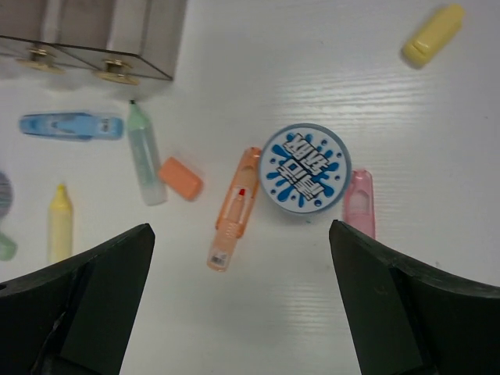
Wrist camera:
**Is the yellow marker at [441, 27] left or right of the robot hand?**
In this image, the yellow marker at [441, 27] sits on the gripper's right.

**Estimate how much forward motion is left before the fingertips draw level with the yellow marker at [441, 27]. No need to be exact.**
The along-axis distance from the fingertips to the yellow marker at [441, 27] works out to 17 centimetres.

**how much further does the gripper need to advance to be level with the orange-capped highlighter at [240, 197]
No need to be exact.**
The orange-capped highlighter at [240, 197] lies ahead of the gripper tips, along the gripper axis, by 9 centimetres.

